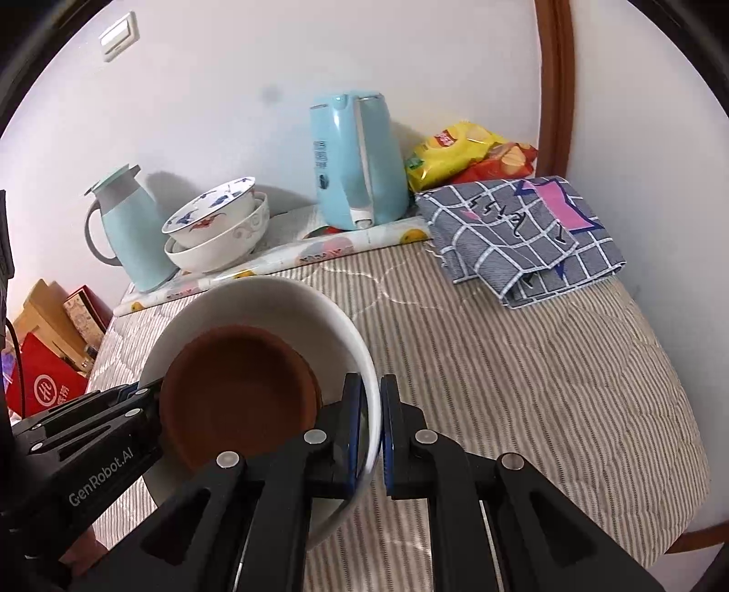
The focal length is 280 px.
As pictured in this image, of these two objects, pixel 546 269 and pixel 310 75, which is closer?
pixel 546 269

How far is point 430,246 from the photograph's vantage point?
0.378 meters

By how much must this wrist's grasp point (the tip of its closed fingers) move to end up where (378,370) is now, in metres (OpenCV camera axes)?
(0.007, 0.021, 0.139)

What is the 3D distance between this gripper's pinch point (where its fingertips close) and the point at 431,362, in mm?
149

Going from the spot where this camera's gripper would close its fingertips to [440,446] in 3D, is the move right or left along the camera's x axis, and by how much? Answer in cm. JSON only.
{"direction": "right", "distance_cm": 1.9}

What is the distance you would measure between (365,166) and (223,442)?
0.985 ft

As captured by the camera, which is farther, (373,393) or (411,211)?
(411,211)

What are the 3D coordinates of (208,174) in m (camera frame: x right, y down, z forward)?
(-0.312, -0.263, 0.427)

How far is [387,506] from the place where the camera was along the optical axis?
0.185 metres

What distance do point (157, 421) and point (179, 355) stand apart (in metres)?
0.033

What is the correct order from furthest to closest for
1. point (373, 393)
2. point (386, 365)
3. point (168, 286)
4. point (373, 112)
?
point (168, 286), point (373, 112), point (386, 365), point (373, 393)

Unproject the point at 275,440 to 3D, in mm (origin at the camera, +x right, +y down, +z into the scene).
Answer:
(-42, 57, 109)

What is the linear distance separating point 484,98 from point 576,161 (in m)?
0.239

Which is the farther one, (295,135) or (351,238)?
(295,135)

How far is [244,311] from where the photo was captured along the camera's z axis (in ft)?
0.434

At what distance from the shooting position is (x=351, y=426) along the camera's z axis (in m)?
0.084

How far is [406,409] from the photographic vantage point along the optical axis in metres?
0.093

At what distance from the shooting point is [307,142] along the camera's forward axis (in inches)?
16.98

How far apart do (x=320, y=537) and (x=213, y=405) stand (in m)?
0.075

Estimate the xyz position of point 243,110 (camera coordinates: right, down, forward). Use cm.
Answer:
(-22.1, -35.0, 36.1)

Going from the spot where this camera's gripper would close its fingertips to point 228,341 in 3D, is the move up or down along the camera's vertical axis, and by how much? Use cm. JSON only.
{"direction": "up", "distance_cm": 2.2}

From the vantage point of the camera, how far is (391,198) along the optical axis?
0.385 m

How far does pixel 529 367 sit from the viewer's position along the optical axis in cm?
24.4

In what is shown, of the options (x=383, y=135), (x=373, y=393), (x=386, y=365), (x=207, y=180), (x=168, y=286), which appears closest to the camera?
(x=373, y=393)

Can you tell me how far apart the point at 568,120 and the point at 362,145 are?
1.559 ft

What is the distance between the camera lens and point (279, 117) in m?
0.386

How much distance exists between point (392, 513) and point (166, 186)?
2.105ft
